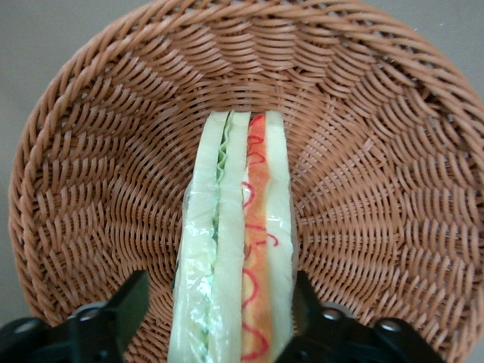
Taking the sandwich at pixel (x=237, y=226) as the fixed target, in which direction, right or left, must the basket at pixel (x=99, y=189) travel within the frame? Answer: right
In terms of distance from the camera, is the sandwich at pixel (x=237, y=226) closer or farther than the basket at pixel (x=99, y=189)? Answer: closer
